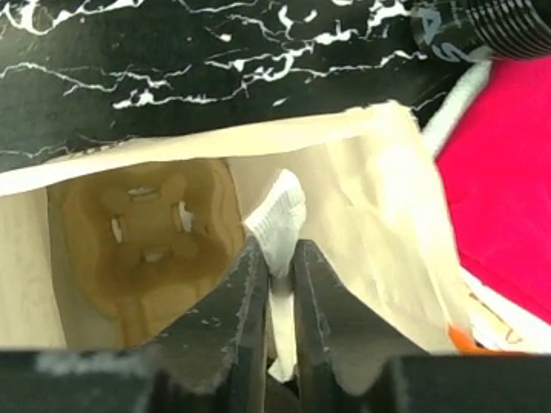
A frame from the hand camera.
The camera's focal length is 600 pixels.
Input: Looking at this photo, what's the depth of the spot at pixel column 163, row 40?
Output: 40.5 centimetres
Input: What depth would a depth sensor at the camera report for the spot at pixel column 341, row 62?
Output: 44.9 centimetres
Input: Camera-to-spot at pixel column 439, row 158 range?
Output: 43.5 centimetres
Input: Which one is more in the foreground, the spot at pixel column 320, row 323 or the spot at pixel column 72, row 183?
Output: the spot at pixel column 320, row 323
Input: 16 centimetres — is the spot at pixel column 46, row 22 closer than that to the camera?
Output: no
Input: Determine whether the spot at pixel column 243, row 318 is positioned at a distance of less than 4 centimetres from the camera.
Output: no
